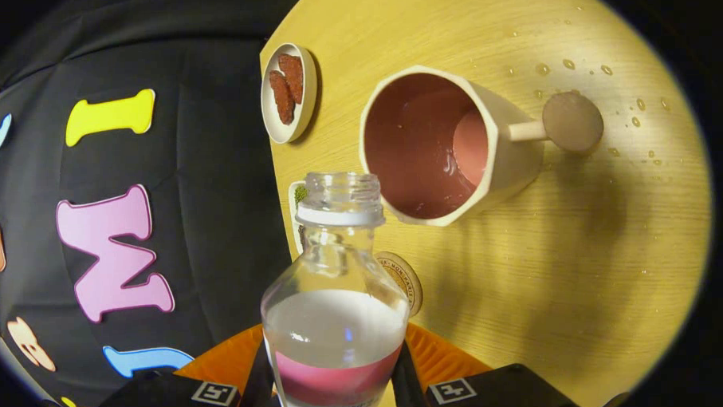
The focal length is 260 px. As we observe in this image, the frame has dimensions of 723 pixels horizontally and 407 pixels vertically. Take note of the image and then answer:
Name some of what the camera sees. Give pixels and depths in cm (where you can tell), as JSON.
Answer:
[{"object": "wooden table", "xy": [576, 280]}, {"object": "round cork coaster", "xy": [405, 280]}, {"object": "small white oval dish", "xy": [289, 91], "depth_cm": 39.9}, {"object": "cream cup", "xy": [449, 144], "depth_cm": 18.2}, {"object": "clear glass bottle", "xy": [335, 320]}]

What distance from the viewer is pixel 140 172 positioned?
18.50 inches

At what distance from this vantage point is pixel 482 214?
0.20 m

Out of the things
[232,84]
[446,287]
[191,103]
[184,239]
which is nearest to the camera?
[446,287]

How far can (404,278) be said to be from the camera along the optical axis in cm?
27.2

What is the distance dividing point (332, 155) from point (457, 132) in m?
0.21

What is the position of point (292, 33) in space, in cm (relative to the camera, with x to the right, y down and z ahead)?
(-11.5, -36.4, 37.0)

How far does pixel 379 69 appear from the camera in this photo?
0.25 metres

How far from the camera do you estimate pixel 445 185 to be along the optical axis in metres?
0.17

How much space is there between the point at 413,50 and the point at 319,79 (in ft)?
0.58

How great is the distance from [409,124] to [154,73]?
2.713ft

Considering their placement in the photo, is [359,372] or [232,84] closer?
[359,372]

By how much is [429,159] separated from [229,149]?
0.60m

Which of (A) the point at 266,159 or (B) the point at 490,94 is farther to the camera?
(A) the point at 266,159

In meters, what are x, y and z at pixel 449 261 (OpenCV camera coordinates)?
(0.084, 0.061, 0.230)

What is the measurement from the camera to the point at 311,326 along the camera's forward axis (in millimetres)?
71

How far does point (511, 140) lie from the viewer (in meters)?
0.09

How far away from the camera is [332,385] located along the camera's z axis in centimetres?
6.7
